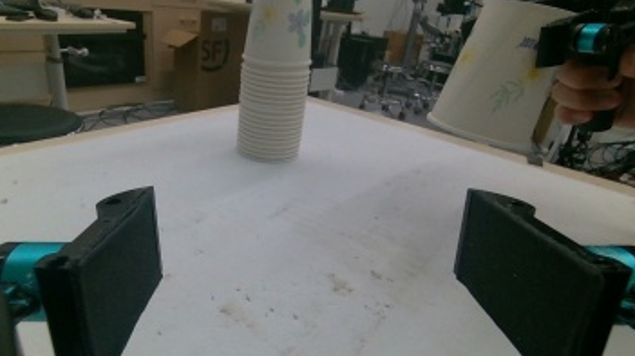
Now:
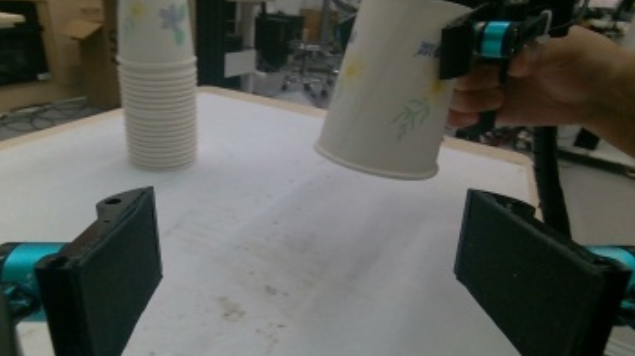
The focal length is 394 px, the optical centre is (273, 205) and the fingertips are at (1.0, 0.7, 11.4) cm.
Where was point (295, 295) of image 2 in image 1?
[399, 282]
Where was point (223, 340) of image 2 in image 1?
[334, 309]
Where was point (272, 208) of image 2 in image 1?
[372, 205]
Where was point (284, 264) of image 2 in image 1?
[387, 255]
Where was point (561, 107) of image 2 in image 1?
out of view
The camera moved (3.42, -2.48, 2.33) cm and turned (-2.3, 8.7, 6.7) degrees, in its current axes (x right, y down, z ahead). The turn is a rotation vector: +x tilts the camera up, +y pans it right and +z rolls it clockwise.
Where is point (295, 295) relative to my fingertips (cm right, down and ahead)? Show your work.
Same point in image 1: (399, 282)
Lens distortion: small
Without the rotation = (399, 282) rotated by (2.3, -8.7, -6.7) degrees = (342, 252)
Shift in x = 342 − 295 = 47 px
Pixels from centre = 342 − 273 = 69 px
Depth = (focal length × move right − pixels from centre × move ahead) / shift = (394 × 3.42 − 69 × 2.33) / 47 = (1347.48 − 160.77) / 47 = 1186.71 / 47 = 25.2 cm
Right of the camera = (x − centre x) × depth / focal length = (295 − 273) × 25.2 / 394 = 1.4 cm
Down from the camera = (y − centre y) × depth / focal length = (295 − 205) × 25.2 / 394 = 5.8 cm
Offset = (right, down, depth) − fingertips = (1.4, 5.8, 25.2) − (1.0, 0.7, 11.4) = (0.4, 5.1, 13.8) cm
Between the fingers? no
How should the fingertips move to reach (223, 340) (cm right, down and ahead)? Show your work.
Same point in image 1: (334, 309)
Lens distortion: small
Without the rotation = (334, 309) rotated by (2.3, -8.7, -6.7) degrees = (284, 287)
Shift in x = 284 − 223 = 61 px
Pixels from centre = 284 − 273 = 11 px
Depth = (focal length × move right − pixels from centre × move ahead) / shift = (394 × 3.42 − 11 × 2.33) / 61 = (1347.48 − 25.63) / 61 = 1321.85 / 61 = 21.7 cm
Right of the camera = (x − centre x) × depth / focal length = (223 − 273) × 21.7 / 394 = -2.8 cm
Down from the camera = (y − centre y) × depth / focal length = (340 − 205) × 21.7 / 394 = 7.4 cm
Offset = (right, down, depth) − fingertips = (-2.8, 7.4, 21.7) − (1.0, 0.7, 11.4) = (-3.8, 6.7, 10.3) cm
Between the fingers? no
